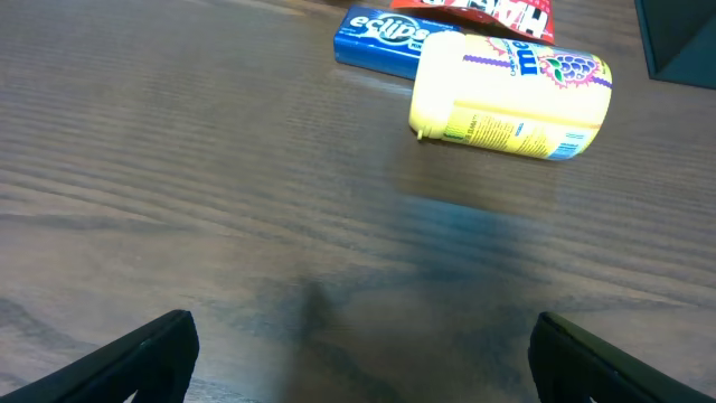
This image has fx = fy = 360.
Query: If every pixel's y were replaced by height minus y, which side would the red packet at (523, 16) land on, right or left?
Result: Right
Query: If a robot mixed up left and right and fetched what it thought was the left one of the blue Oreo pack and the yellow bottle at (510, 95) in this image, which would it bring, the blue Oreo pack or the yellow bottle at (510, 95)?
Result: The yellow bottle
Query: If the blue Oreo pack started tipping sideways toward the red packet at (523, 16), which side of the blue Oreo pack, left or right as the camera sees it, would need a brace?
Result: Right
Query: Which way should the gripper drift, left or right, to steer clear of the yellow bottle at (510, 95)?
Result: Left
